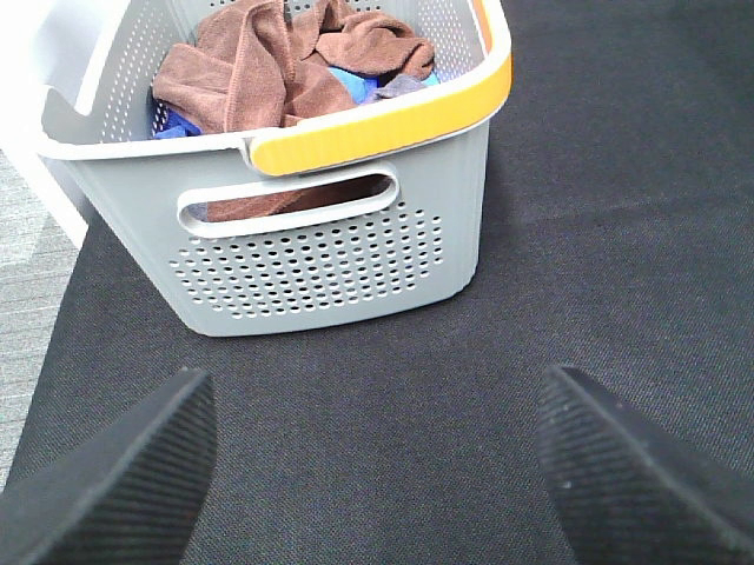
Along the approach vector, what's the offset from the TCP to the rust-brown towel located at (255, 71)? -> That'd be 34.3cm.
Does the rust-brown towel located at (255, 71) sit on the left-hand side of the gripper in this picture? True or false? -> True
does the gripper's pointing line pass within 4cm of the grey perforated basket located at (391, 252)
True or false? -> False
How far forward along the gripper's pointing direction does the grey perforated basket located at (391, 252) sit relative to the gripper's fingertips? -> 24.9cm.
